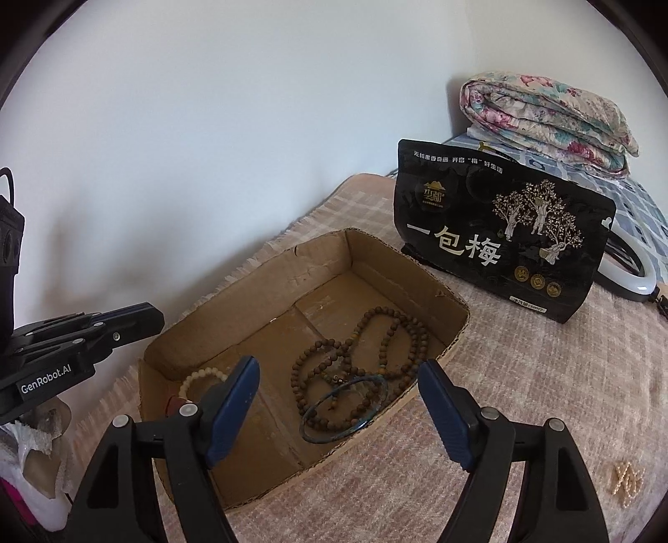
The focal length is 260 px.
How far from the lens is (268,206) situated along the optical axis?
383 mm

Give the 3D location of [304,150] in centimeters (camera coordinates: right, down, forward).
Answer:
(-5.3, -23.6, 38.7)

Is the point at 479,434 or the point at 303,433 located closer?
the point at 479,434

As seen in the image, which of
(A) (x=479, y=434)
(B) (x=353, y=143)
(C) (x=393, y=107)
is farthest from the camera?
(C) (x=393, y=107)

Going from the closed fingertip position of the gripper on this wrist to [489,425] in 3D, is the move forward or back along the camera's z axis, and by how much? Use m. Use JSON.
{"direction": "back", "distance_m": 0.066}

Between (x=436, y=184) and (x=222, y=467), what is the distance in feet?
1.102

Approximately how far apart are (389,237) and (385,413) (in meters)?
0.264

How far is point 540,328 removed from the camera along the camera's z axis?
8.04 inches

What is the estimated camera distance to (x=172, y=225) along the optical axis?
27.8 centimetres

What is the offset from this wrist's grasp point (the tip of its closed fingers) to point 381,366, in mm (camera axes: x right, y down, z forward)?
(38, 28, 81)

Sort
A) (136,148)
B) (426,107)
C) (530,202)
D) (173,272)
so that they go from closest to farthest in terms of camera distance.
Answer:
(530,202) < (136,148) < (173,272) < (426,107)

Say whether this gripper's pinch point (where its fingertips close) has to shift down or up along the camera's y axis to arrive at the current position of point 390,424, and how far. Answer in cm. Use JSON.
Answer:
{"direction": "down", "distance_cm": 7.0}

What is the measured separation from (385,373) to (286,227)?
0.309m

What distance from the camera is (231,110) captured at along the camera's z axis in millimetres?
266

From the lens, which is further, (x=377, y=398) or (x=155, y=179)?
(x=155, y=179)

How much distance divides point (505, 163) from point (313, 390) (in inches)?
10.37

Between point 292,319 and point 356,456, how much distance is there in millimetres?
153

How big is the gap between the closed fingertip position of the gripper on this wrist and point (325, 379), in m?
0.094

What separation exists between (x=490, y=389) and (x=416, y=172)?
0.733ft

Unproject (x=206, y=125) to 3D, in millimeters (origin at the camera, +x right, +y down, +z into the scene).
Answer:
(-167, -214, 252)

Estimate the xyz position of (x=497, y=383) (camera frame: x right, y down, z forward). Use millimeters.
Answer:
(141, 81, 181)

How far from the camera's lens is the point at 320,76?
0.334 m

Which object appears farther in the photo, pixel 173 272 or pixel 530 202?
pixel 173 272

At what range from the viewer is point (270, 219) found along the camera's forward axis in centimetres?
39.6

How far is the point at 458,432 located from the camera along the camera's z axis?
6.7cm

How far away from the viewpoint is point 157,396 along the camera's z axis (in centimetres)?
18.1

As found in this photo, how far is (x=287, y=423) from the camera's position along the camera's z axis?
7.50 inches
